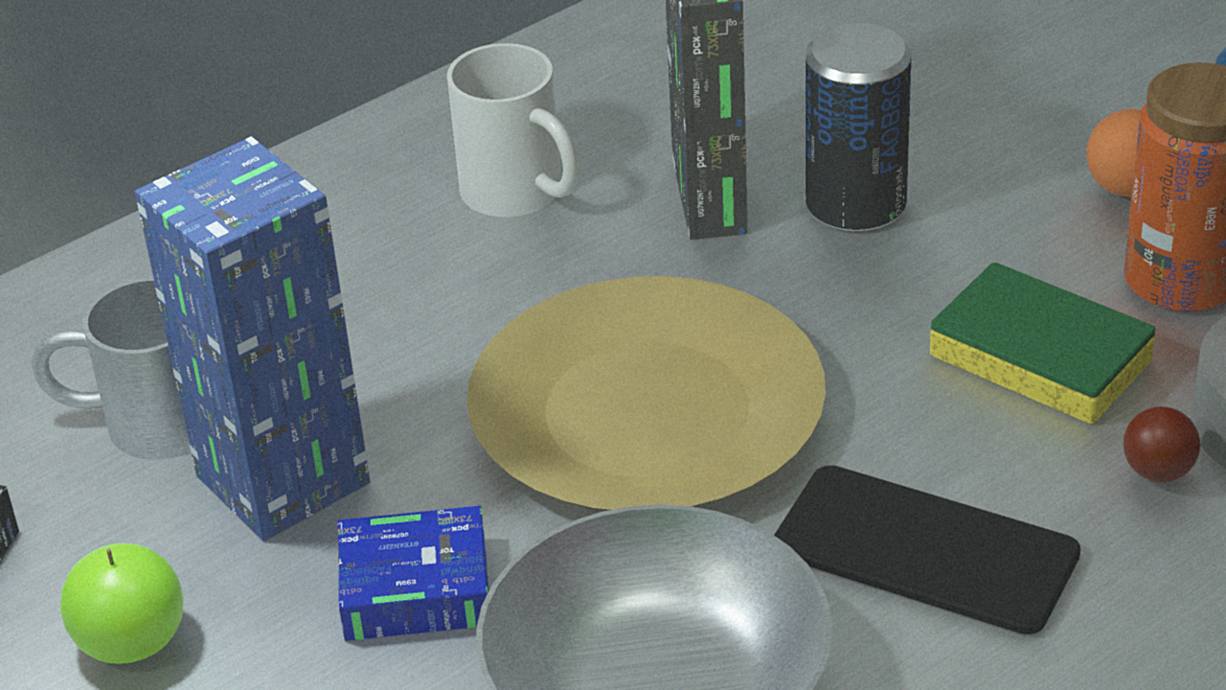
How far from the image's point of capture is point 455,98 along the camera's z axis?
1.59 m

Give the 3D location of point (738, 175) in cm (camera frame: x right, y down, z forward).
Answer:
(8.0, -10.7, 157.2)

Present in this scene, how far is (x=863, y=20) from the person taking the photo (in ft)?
5.88

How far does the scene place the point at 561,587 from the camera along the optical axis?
1336mm

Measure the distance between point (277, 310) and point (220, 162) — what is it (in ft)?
0.28

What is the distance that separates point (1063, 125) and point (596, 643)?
56.5 centimetres

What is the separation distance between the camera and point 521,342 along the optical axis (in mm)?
1505

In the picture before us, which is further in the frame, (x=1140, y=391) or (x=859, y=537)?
(x=1140, y=391)

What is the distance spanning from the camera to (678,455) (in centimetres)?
143.7

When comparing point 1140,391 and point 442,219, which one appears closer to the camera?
point 1140,391

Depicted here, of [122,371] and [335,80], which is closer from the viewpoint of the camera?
[122,371]

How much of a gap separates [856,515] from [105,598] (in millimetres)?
414

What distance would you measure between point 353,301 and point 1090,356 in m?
0.46

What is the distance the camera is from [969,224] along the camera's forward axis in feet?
5.24

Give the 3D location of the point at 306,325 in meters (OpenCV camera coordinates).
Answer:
(-0.167, -0.011, 1.342)

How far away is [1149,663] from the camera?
1300 mm

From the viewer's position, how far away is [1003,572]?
52.96 inches
